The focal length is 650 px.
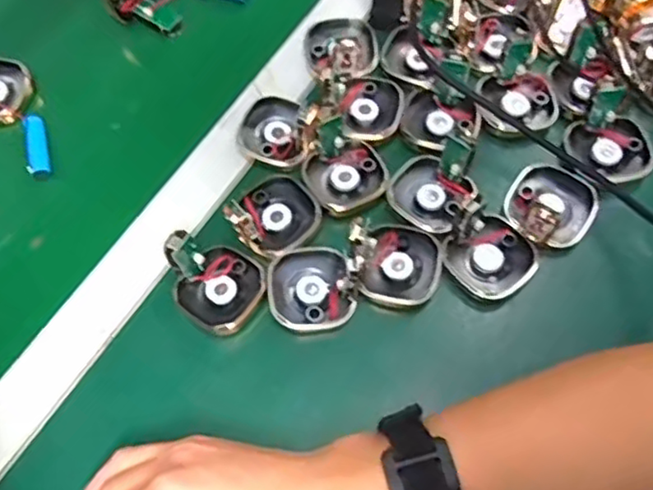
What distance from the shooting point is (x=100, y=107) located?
928mm

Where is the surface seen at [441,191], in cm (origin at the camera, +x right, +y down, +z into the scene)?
(7.9, -3.6, 44.3)

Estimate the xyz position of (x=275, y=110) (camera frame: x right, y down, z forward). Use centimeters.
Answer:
(-3.7, -9.9, 47.6)

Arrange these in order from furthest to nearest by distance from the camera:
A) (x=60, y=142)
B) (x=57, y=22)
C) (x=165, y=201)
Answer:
(x=60, y=142)
(x=57, y=22)
(x=165, y=201)

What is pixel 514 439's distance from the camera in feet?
1.095

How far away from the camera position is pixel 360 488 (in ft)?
1.047

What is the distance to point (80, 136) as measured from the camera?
94.8 cm

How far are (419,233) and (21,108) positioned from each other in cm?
34.4

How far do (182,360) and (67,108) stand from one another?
2.141 feet

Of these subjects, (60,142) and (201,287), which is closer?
(201,287)

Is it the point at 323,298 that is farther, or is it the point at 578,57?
the point at 578,57

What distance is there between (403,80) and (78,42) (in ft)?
1.881

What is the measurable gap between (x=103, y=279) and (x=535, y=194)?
302 mm

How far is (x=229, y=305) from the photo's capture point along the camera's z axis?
42.3 centimetres

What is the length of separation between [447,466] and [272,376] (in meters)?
0.130

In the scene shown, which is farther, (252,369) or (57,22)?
(57,22)

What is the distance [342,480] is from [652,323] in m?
0.246

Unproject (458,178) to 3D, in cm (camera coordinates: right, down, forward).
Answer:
(9.0, -4.5, 44.2)

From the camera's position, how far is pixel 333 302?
0.411 metres

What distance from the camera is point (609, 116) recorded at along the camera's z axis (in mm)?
448

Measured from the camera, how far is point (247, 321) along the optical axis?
413mm

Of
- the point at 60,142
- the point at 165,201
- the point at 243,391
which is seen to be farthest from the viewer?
the point at 60,142

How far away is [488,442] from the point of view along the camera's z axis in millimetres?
335
